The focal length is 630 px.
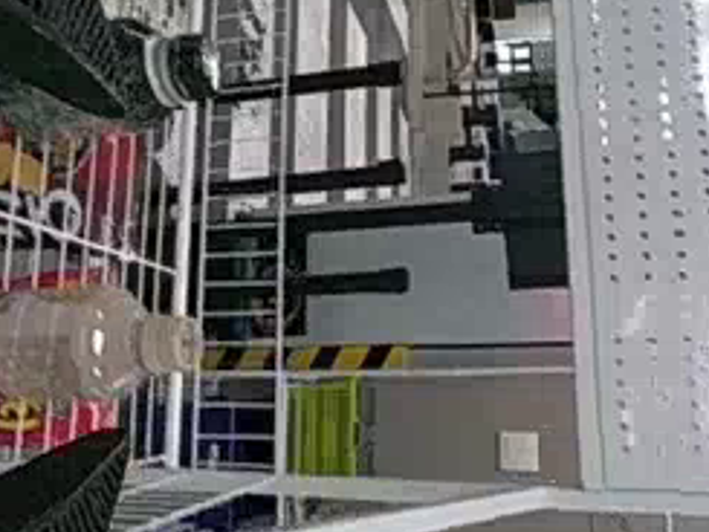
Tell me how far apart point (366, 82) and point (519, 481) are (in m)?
1.330

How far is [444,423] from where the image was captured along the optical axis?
2096 mm

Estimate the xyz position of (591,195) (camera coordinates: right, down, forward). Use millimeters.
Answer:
(189, -56, 492)

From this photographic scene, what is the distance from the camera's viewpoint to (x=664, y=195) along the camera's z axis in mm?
478

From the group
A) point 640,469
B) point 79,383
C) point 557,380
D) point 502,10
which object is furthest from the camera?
point 502,10

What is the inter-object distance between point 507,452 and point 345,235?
3.220 feet

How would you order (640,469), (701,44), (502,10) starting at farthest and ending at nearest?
1. (502,10)
2. (701,44)
3. (640,469)

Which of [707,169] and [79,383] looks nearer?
[79,383]

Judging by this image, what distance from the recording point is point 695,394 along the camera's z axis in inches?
17.45

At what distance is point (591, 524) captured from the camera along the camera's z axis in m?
1.880

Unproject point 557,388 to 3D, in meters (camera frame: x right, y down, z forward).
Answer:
(0.656, 0.399, 2.007)

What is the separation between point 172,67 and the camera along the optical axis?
1.185ft

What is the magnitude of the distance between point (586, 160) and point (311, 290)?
1.358 metres

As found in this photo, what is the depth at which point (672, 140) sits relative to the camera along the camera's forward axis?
19.08 inches

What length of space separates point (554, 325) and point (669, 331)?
1.720 m

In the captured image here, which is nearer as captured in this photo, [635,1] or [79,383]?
[79,383]

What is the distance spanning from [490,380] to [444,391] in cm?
16.1

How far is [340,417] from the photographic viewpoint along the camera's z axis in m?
1.857

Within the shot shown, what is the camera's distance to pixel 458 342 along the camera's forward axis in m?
2.161

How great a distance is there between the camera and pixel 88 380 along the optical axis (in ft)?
1.063

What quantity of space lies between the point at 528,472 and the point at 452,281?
0.681 meters

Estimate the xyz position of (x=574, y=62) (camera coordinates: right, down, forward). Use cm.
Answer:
(18.4, -17.0, 51.7)
